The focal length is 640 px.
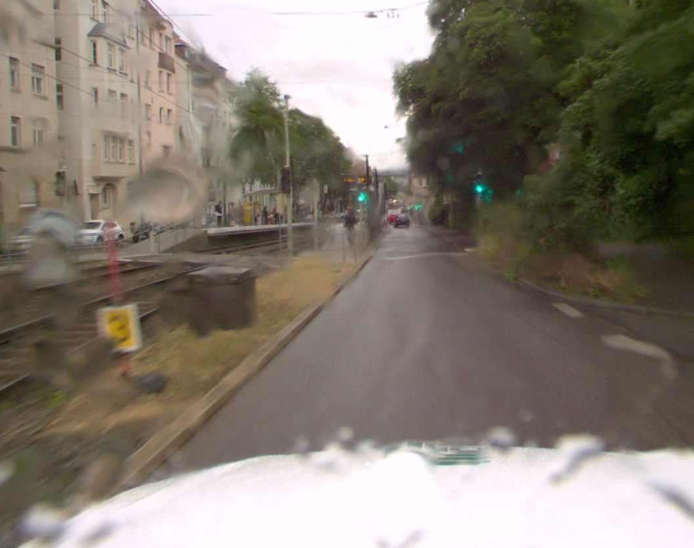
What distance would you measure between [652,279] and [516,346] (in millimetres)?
4500

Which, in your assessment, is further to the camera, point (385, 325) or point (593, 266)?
point (593, 266)

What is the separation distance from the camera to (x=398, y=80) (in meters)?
33.4

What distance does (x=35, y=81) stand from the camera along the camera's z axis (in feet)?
132

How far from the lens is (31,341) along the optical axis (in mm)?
10117

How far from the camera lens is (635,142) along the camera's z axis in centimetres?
1182

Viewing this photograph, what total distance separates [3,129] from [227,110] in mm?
44776

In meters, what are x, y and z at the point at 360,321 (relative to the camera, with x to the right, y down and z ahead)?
(0.26, 0.66, 9.46)

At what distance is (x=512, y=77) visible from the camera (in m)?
26.0

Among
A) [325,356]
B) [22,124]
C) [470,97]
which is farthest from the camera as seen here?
[22,124]

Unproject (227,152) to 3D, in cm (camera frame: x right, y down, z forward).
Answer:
(-1389, -1471, 7898)

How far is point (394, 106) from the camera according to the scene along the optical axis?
34301mm

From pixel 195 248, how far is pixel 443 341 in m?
28.5

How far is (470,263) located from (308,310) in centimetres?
1003

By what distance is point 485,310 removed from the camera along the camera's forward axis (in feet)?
32.8

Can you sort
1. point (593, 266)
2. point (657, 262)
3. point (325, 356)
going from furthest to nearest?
point (657, 262) > point (593, 266) > point (325, 356)

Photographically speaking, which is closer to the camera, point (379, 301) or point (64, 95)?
point (379, 301)

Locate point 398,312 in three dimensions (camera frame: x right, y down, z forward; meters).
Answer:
(0.89, 0.58, 10.11)

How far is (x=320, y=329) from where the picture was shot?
892 cm

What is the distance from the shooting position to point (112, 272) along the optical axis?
2271cm

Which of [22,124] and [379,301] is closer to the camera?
[379,301]

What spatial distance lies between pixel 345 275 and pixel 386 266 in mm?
4378

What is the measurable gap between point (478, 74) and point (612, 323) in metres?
20.8
